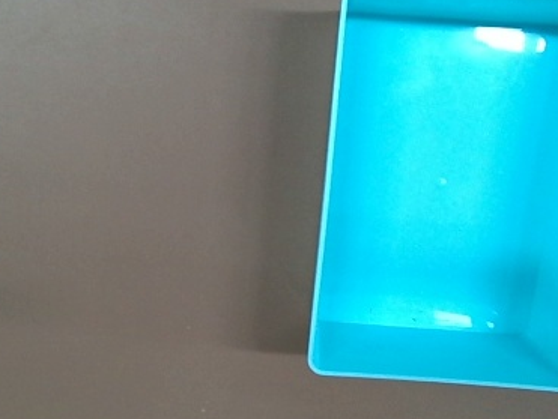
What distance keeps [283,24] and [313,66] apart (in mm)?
47

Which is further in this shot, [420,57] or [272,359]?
[272,359]

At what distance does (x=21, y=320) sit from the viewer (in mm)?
591

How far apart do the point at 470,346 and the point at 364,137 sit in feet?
0.735

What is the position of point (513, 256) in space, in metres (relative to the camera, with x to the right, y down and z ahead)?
(0.229, 0.046, 0.581)

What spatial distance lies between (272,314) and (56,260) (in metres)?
0.228

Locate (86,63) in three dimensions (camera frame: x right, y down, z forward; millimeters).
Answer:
(-181, -137, 545)

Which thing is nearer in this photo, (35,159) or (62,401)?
(35,159)

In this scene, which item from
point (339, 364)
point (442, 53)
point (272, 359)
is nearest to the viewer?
point (339, 364)

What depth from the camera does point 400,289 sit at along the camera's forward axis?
1.927 ft

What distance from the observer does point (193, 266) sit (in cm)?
58.2

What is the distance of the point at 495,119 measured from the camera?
558mm

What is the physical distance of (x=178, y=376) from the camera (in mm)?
604

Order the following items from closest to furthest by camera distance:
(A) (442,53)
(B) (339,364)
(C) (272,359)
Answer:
(B) (339,364)
(A) (442,53)
(C) (272,359)

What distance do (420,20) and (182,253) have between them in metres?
0.311

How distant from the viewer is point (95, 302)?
0.588 meters

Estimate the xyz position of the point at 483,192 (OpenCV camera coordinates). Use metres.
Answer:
(0.195, -0.015, 0.570)

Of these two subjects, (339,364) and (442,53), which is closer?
(339,364)

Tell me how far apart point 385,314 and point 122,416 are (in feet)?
0.995

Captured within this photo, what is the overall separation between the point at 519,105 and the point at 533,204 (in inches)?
3.75

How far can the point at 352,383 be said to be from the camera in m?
0.607

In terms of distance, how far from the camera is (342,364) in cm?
50.8

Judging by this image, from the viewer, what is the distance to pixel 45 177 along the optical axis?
0.564 meters
